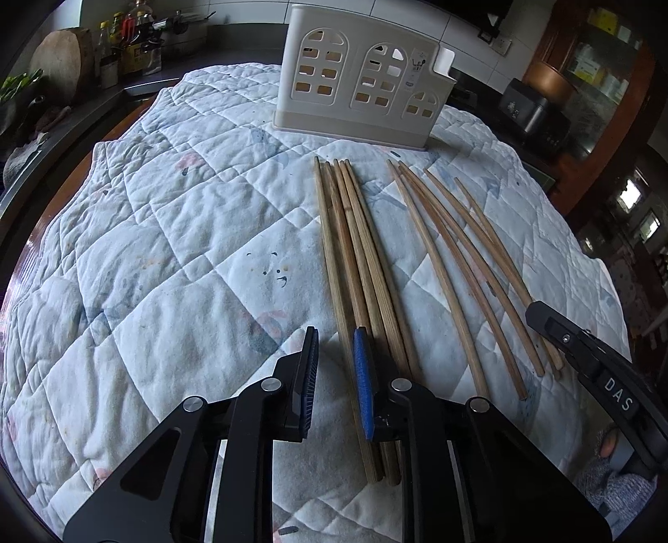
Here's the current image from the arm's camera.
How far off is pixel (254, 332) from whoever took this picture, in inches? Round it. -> 5 in
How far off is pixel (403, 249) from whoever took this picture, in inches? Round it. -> 7 in
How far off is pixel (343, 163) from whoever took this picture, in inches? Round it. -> 8 in
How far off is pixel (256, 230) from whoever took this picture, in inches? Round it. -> 6 in
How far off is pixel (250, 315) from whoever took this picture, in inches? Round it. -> 5 in
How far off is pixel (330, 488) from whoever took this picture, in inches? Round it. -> 3 in
